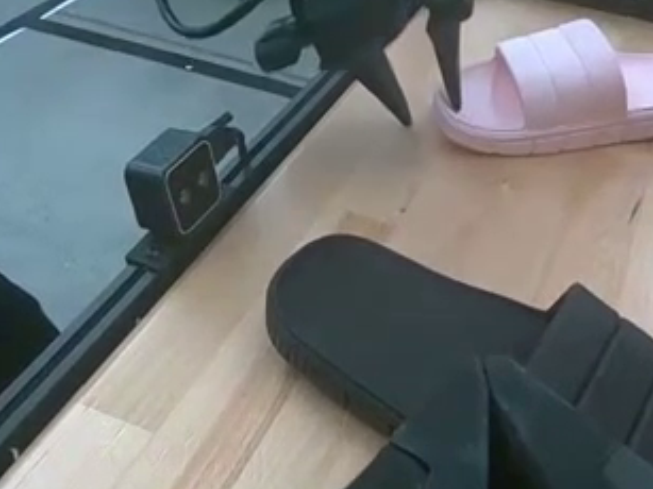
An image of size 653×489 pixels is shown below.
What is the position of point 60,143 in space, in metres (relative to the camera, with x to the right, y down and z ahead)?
(-0.707, -0.269, 1.996)

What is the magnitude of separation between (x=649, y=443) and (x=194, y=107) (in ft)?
6.508

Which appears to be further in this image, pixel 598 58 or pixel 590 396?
pixel 598 58

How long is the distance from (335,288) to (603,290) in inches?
6.23

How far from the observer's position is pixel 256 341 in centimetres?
36.6

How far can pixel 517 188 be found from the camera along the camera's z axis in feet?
1.473

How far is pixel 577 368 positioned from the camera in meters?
0.256

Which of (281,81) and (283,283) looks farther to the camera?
(281,81)

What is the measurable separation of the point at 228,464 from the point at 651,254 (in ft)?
0.895

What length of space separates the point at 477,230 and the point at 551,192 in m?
0.067

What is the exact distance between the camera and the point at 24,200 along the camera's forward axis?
182.8 cm

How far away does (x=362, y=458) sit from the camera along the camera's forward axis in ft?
1.023

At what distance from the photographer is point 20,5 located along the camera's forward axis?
2614 mm

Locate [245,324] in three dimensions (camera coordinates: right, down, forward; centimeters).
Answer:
(-4.1, 4.3, 37.5)

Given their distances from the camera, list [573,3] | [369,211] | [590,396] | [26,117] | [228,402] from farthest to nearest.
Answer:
[26,117], [573,3], [369,211], [228,402], [590,396]

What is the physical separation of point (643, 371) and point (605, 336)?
0.067ft

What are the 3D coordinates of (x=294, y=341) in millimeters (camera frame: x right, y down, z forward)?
(-14, 45, 325)

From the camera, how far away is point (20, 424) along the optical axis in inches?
13.04

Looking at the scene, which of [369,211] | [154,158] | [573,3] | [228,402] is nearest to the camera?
[228,402]

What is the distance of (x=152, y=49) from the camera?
7.723 ft

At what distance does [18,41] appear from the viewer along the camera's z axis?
2.422m

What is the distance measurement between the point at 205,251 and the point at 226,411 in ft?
0.375

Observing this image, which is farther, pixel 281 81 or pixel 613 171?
pixel 281 81
